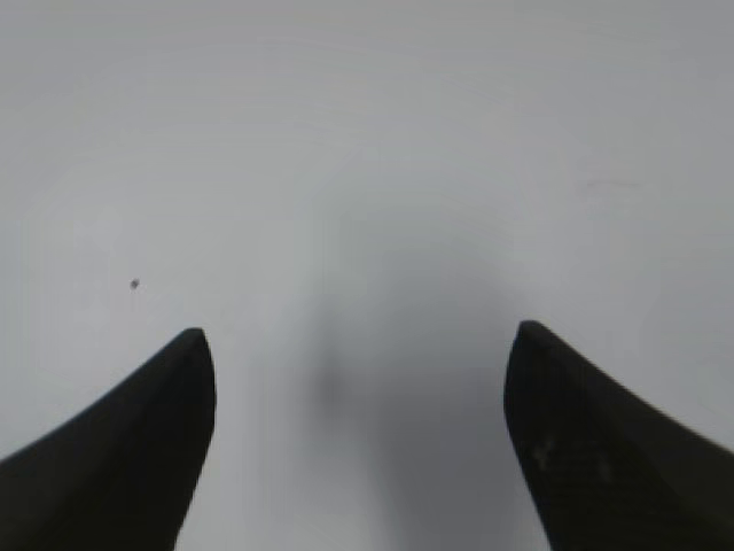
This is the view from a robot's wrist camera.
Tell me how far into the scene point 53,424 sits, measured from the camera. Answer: 22.5 centimetres
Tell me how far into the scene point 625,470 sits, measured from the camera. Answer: 7.4 centimetres
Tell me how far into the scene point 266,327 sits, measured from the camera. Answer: 24.2 centimetres
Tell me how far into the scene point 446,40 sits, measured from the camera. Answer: 26.4 centimetres
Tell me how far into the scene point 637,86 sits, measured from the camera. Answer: 28.4 centimetres
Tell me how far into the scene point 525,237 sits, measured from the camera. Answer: 26.8 centimetres
